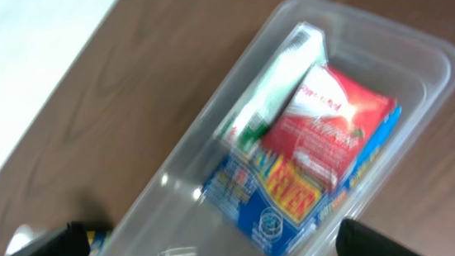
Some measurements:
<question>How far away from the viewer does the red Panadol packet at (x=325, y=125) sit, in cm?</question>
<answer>21.2 centimetres from the camera.</answer>
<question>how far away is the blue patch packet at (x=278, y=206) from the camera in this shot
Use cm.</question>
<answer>Maybe 24.4 centimetres.</answer>
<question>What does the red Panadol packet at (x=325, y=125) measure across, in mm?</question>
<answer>I'd say 65 millimetres.</answer>
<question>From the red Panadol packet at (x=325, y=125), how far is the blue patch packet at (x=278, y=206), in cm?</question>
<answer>Close to 8.4 centimetres.</answer>
